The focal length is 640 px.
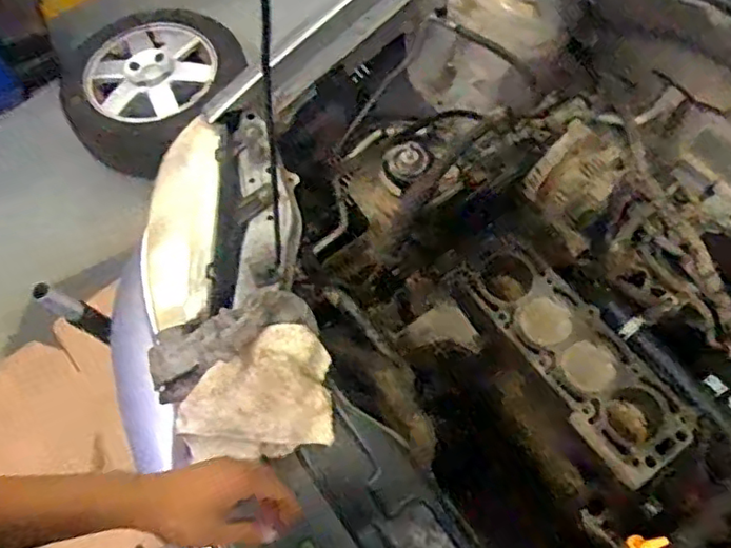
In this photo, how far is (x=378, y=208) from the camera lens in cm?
112.4

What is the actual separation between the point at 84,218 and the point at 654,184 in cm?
161.4

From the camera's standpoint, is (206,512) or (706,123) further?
(706,123)

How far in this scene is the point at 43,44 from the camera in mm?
2242

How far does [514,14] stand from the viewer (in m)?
1.010

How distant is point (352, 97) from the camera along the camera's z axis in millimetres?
1085

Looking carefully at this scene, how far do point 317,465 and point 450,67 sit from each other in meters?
0.702

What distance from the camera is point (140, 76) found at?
6.165ft

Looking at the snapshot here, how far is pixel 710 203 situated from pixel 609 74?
28.4cm

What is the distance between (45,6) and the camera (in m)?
2.200

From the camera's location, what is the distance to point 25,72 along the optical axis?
7.472 feet

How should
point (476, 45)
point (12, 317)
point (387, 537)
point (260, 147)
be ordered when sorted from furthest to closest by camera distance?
point (12, 317), point (476, 45), point (260, 147), point (387, 537)

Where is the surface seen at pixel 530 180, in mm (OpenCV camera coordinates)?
(276, -156, 1063)

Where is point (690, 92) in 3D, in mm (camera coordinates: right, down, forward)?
(549, -307, 1076)

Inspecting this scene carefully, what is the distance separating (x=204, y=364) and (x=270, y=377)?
0.090 metres

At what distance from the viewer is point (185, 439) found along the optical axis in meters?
0.811

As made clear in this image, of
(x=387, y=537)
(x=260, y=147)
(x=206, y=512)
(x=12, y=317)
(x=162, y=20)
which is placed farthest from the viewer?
(x=162, y=20)

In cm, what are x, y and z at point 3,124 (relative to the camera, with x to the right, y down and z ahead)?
(-105.3, -43.4, 185.2)

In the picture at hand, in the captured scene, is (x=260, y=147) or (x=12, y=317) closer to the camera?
(x=260, y=147)

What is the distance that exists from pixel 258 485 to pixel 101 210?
1.594m

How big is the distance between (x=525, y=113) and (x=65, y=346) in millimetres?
1320

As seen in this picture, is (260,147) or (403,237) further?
(403,237)

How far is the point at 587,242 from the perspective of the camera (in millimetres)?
1176
